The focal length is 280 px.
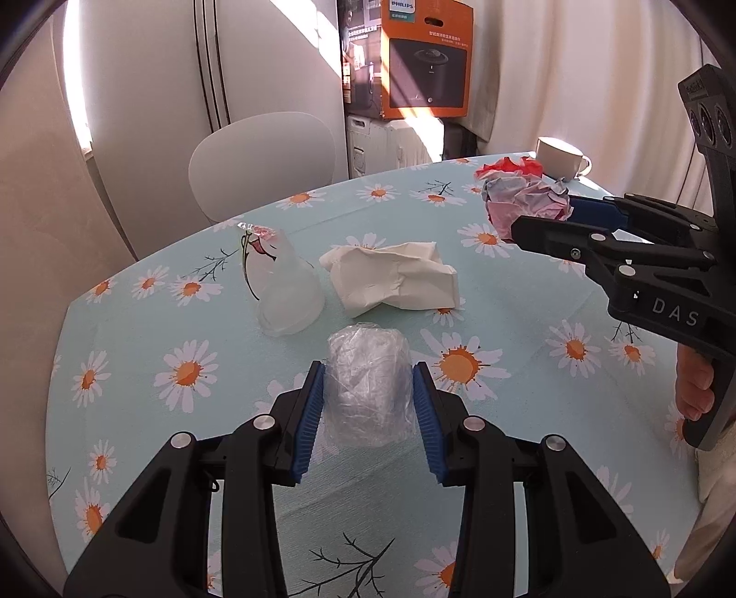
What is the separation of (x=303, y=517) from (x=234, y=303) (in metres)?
0.178

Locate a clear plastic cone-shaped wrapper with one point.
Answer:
(283, 285)

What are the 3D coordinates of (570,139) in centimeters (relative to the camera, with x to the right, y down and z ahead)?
(69.6, -55.0, 66.6)

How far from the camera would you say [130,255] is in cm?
51.3

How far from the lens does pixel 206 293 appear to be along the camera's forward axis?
9.29 inches

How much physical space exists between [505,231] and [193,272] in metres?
0.285

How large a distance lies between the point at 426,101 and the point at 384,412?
108.9cm

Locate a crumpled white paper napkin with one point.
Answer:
(396, 280)

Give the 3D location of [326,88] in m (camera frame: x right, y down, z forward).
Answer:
(-0.160, -0.828, 0.876)

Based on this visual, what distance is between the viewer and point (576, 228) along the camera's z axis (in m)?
0.100

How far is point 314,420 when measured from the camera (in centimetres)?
9.2

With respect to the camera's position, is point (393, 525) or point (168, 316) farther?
point (168, 316)

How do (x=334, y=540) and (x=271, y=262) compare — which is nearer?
(x=334, y=540)

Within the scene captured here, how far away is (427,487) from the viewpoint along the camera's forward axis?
0.416ft

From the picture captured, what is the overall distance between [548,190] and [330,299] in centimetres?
17.5

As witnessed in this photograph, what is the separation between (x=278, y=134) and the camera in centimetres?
61.8

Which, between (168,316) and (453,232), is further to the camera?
(453,232)

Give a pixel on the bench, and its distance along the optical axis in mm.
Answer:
(138, 331), 204 mm

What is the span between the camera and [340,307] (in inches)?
8.65

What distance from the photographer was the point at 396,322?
20.7 cm
